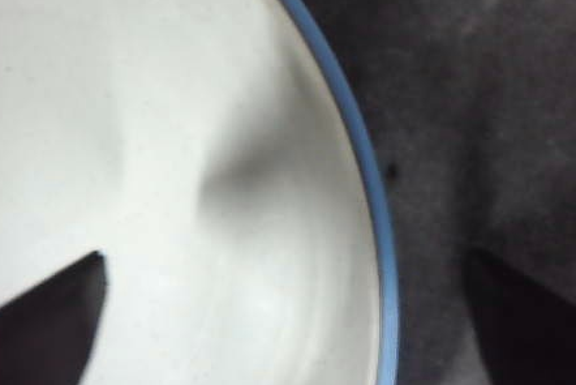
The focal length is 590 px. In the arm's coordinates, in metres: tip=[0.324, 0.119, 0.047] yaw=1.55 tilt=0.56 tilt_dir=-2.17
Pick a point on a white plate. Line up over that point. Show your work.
White plate: pixel (89, 76)
Spot straight below the gripper: (307, 257)
Error right in the image ≈ -0.063 m
Error up in the image ≈ 0.040 m
Image right, in the arm's axes = (cos(yaw), sin(yaw)) = (cos(1.55), sin(1.55)) = (0.021, 1.000)
Image up, in the arm's axes = (-sin(yaw), cos(yaw)) = (-1.000, 0.021)
Move = error right · image right + error up · image up = -0.063 · (0.021, 1.000) + 0.040 · (-1.000, 0.021) = (-0.041, -0.062) m
Goal = tip + move = (0.324, 0.119) + (-0.041, -0.062) = (0.283, 0.057) m
Distance to move = √((-0.041)² + (-0.062)²) = 0.074 m
Lined up to begin with (within 0.02 m)? 0.074 ≥ 0.02, so no
